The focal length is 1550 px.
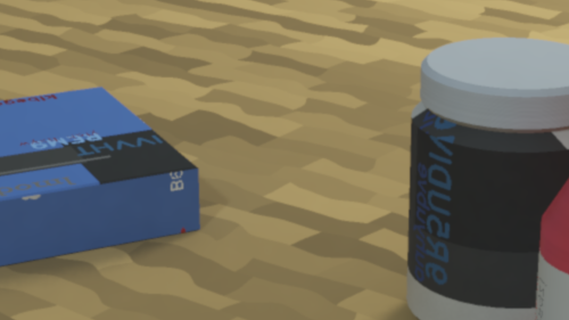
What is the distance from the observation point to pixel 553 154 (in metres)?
0.503

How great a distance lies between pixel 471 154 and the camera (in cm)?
50.7

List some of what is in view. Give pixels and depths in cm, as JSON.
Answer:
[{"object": "jar", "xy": [492, 179], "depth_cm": 50.6}]

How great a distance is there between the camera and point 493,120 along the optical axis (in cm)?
50.2

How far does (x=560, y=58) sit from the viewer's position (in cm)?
53.1

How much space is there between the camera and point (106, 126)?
0.672m

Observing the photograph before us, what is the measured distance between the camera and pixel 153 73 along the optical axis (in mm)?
839
